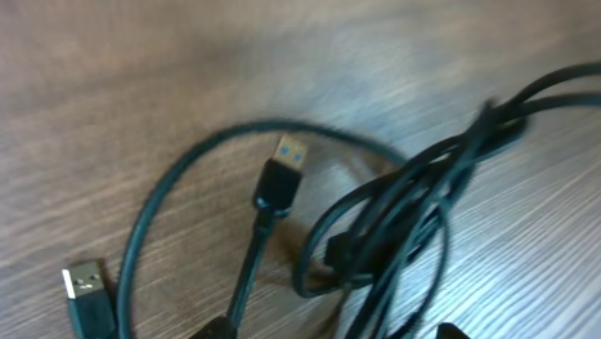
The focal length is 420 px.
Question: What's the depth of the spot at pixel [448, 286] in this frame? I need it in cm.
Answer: The camera is 27.6 cm from the spot at pixel [448, 286].

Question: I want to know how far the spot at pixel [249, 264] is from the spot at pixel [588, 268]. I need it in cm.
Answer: About 33.8 cm apart.

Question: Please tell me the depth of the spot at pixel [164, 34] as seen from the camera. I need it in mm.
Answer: Approximately 196 mm.

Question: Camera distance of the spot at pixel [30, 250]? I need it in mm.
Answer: The camera is 171 mm from the spot at pixel [30, 250].

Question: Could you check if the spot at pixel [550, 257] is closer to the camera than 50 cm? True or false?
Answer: True

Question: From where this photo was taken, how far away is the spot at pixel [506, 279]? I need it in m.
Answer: That's 0.305 m.

